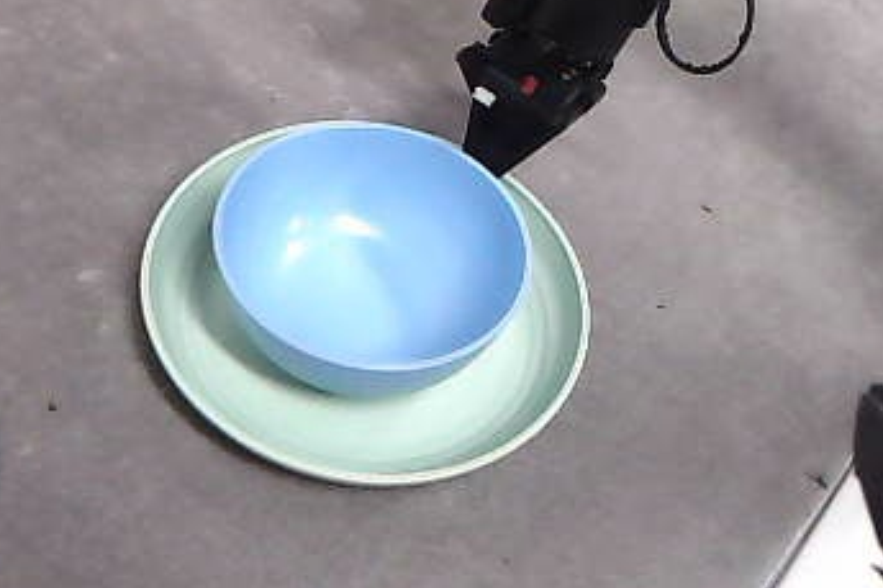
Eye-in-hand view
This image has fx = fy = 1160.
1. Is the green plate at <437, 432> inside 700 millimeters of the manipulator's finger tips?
Yes.
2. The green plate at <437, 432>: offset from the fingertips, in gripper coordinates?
Right 2 millimeters; down 212 millimeters; forward 309 millimeters.
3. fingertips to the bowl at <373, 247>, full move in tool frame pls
Left 28 millimeters; down 169 millimeters; forward 397 millimeters.
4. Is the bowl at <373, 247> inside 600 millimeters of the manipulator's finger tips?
Yes.
